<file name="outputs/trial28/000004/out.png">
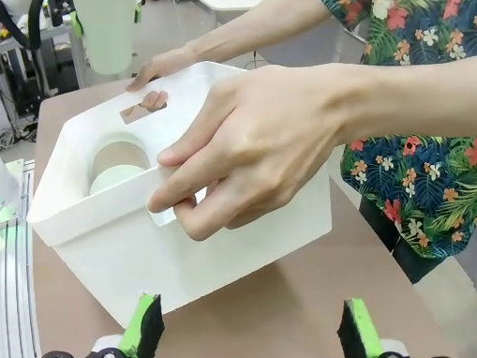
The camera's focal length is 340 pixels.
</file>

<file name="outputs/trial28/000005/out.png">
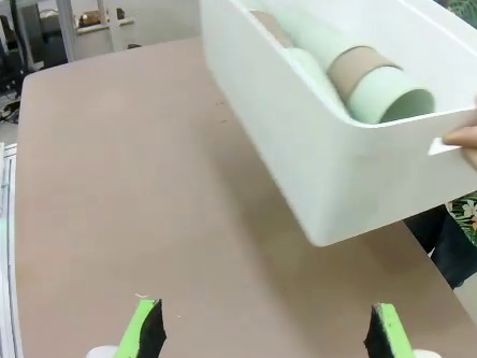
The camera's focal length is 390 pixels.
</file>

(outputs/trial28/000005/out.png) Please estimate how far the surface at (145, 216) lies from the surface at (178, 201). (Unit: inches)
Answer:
2.3
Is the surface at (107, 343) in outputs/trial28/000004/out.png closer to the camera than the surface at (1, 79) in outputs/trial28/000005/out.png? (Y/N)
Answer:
Y
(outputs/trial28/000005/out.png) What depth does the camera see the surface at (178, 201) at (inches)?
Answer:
23.9
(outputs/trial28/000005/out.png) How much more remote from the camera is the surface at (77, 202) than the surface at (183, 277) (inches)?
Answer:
3.4
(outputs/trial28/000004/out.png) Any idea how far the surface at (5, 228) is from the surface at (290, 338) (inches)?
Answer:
28.7
